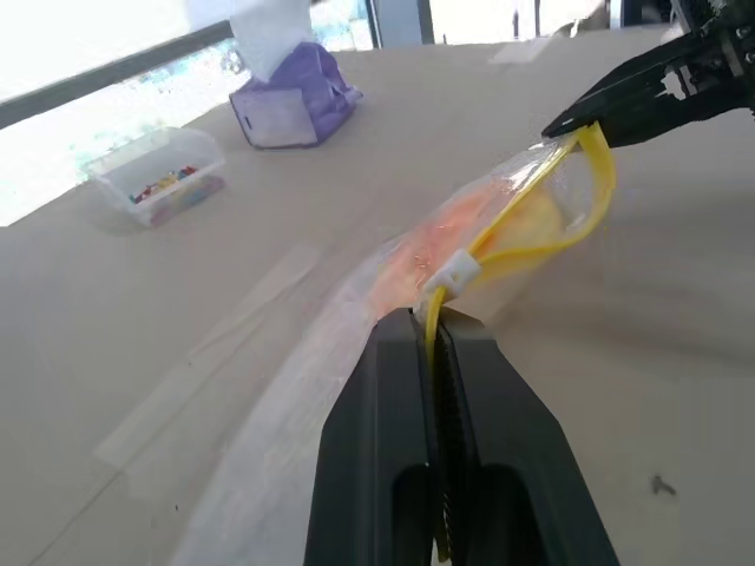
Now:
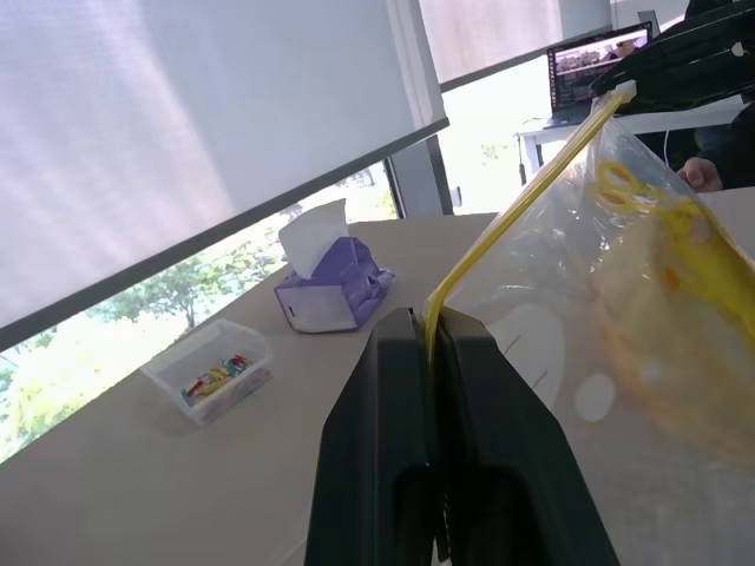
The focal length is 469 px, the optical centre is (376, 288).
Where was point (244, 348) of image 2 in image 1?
[195, 157]
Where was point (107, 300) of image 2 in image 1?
[49, 115]
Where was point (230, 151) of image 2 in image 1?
out of view
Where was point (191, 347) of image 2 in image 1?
[139, 152]
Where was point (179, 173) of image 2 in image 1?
out of view
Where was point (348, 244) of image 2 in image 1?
[312, 52]
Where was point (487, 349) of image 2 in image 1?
on the gripper
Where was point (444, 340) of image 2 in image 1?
on the gripper
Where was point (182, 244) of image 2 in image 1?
[131, 60]
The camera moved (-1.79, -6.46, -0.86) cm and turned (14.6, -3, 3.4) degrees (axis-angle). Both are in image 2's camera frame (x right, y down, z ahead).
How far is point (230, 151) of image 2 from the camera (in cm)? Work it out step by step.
Match in image 1: out of view, so can't triangulate
Estimated depth ≈ 86.8 cm
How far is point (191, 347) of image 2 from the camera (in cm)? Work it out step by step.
Match in image 1: (139, 152)
Lens distortion: small
Corrected for the turn = (139, 152) rotated by (-14.6, 3, -3.4) degrees = (173, 289)
Disparity in y = 289 - 347 = -58 px
Pixels from centre = 289 - 288 = 1 px
Depth = (focal length * move down - pixels from centre * move ahead) / disparity = (469 * (-6.46) - 1 * (-0.86)) / (-58) = (-3029.74 - (-0.86)) / (-58) = -3028.88 / (-58) = 52.2 cm
